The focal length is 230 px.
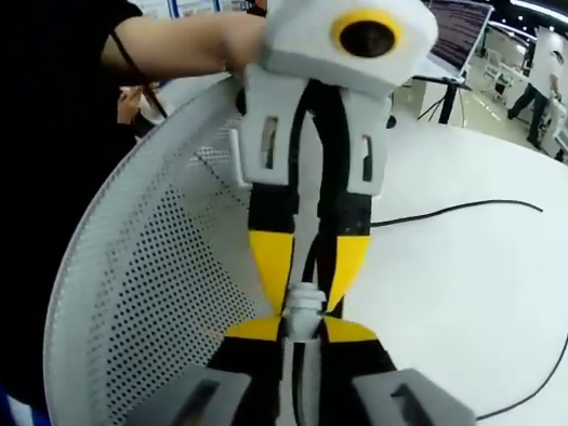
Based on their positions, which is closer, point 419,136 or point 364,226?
point 364,226

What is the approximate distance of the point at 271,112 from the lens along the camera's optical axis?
10.3 centimetres

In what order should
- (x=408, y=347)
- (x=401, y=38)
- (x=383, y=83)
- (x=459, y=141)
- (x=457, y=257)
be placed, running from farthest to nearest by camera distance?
(x=459, y=141), (x=457, y=257), (x=408, y=347), (x=383, y=83), (x=401, y=38)

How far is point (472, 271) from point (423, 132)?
374 millimetres

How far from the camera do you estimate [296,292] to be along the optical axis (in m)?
0.110

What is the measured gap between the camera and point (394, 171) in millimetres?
388

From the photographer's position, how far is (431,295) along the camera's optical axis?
240 millimetres

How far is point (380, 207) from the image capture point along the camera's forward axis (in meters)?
0.341

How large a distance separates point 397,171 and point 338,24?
1.238 ft

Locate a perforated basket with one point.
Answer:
[156, 313]

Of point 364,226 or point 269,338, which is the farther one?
point 364,226

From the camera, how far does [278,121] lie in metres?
0.104

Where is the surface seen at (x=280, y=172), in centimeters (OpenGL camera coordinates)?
(-0.2, 1.9, -10.6)

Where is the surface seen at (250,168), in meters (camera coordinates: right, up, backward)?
(-0.016, 0.021, -0.103)

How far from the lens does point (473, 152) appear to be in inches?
16.12

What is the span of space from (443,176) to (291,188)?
408 mm

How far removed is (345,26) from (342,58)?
2.0cm

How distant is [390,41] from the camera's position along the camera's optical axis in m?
0.066
